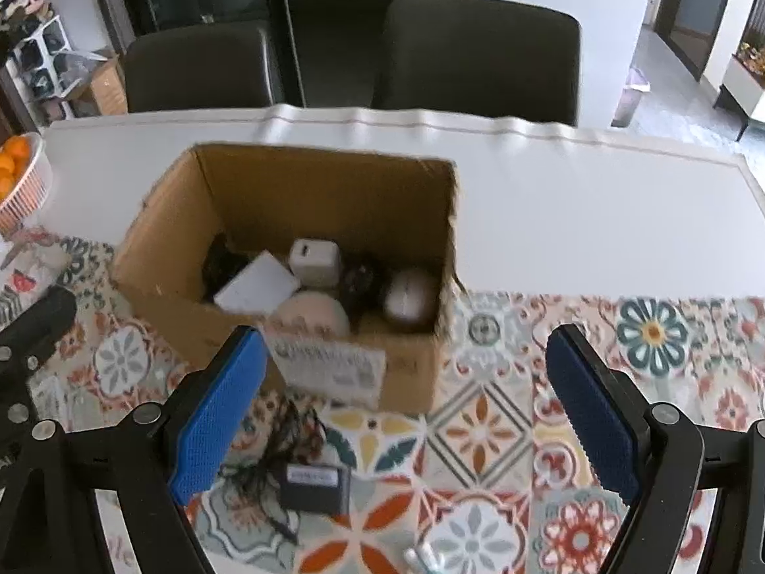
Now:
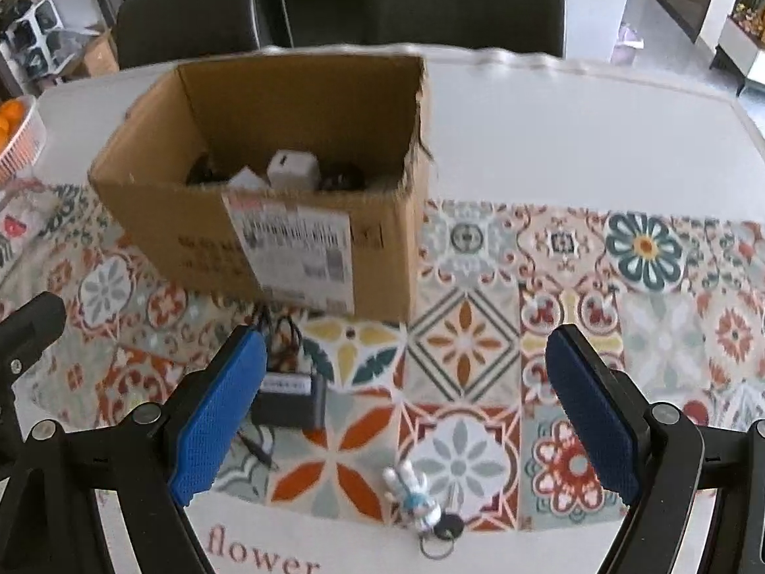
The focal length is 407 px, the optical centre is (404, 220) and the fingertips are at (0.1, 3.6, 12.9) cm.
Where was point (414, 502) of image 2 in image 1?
out of view
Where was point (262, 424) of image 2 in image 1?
[290, 508]
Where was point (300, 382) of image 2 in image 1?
[327, 475]
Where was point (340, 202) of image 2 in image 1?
[378, 341]
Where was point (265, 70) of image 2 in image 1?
[290, 162]
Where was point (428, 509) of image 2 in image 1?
out of view
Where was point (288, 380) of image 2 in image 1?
[315, 472]
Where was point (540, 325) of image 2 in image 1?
[551, 415]
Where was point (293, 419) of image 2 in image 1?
[320, 506]
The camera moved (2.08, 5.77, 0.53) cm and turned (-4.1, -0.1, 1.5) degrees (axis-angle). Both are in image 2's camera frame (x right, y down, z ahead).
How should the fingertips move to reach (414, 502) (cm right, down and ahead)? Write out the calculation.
In image 1: out of view, so can't triangulate
Depth by eye ≈ 22.0 cm
Right of the camera ≈ 0.6 cm
Down from the camera ≈ 18.4 cm
From the fingertips = (right, down, depth) − fingertips = (0.6, 18.4, 22.0) − (0.1, 3.6, 12.9) = (0.5, 14.8, 9.1) cm
Between the fingers? no
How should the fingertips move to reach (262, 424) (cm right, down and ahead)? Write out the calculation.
In image 1: (290, 508)
Lens distortion: too large to triangulate
Depth by eye ≈ 24.9 cm
Right of the camera ≈ -10.1 cm
Down from the camera ≈ 14.4 cm
From the fingertips = (right, down, depth) − fingertips = (-10.1, 14.4, 24.9) − (0.1, 3.6, 12.9) = (-10.2, 10.8, 12.0) cm
Between the fingers? no
